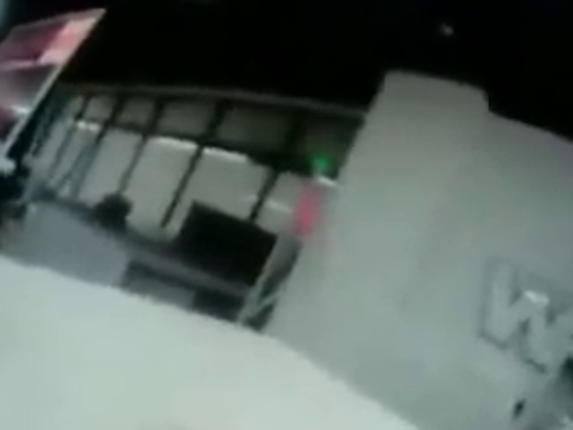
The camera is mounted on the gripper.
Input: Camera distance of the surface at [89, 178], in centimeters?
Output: That's 479.0 centimeters.
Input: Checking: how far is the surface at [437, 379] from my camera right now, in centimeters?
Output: The surface at [437, 379] sits about 246.1 centimeters away.
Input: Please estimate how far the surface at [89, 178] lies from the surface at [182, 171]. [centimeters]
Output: Close to 123.3 centimeters.
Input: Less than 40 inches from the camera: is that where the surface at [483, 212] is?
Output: no
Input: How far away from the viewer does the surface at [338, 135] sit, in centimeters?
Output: The camera is 385.5 centimeters from the surface at [338, 135].
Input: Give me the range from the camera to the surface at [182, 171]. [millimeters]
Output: The depth is 4369 millimeters.
